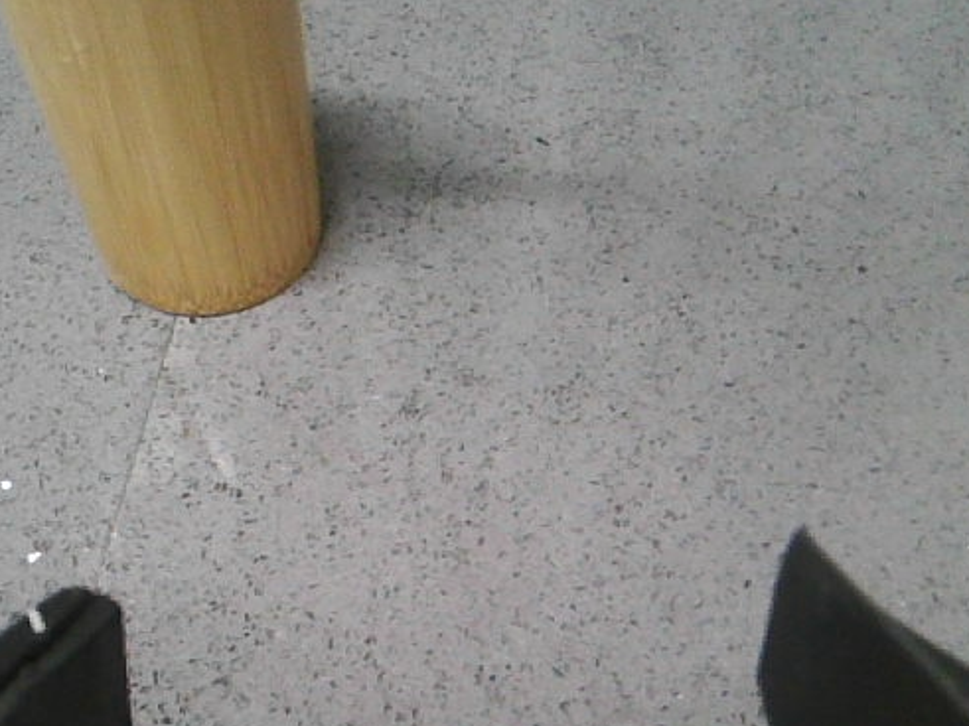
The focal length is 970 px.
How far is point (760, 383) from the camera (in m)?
0.319
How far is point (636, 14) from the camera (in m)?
0.428
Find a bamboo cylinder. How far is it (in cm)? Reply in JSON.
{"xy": [156, 40], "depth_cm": 24.4}
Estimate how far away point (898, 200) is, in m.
0.364
